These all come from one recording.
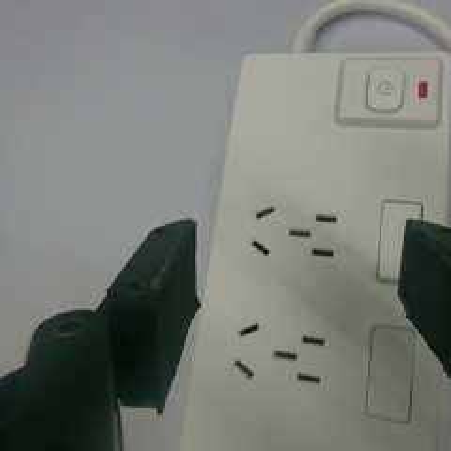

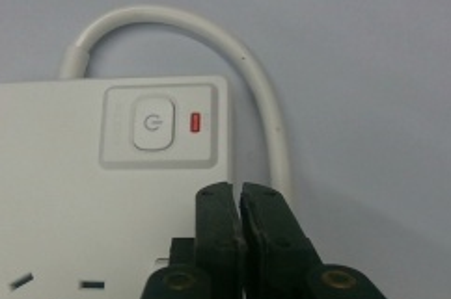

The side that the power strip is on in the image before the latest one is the right.
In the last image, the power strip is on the left.
